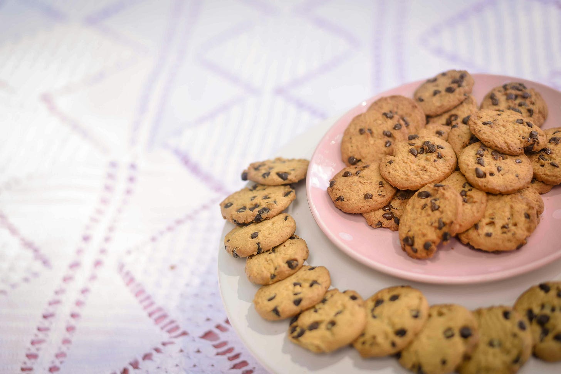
How wide does the hand have to open to take the chocolate chip cookie at (503, 223)?
Options: 8.0 centimetres | 2.9 centimetres | 4.1 centimetres | 5.7 centimetres
Answer:
5.7 centimetres
